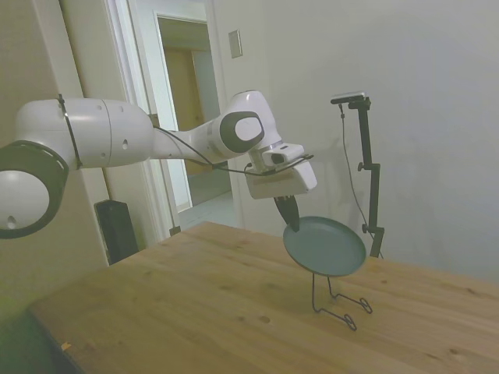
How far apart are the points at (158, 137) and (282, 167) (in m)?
0.269
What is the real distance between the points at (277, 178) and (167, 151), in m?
0.255
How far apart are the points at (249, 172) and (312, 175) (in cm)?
17.4
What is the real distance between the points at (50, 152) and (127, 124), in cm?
11.5
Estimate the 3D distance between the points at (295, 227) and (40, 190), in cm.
53.6
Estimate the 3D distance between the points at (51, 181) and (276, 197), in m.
0.487
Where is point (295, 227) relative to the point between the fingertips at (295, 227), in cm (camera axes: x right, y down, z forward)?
-0.2, -0.2, -1.3
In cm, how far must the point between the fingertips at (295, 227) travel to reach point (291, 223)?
2.2
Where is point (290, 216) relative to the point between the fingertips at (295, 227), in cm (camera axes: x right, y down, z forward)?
-1.6, -3.1, -2.0
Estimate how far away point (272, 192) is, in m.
0.744
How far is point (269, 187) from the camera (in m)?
0.744
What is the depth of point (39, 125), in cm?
40.8
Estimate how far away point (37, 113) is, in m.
0.411
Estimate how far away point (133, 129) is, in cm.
47.8
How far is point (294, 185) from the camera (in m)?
0.682
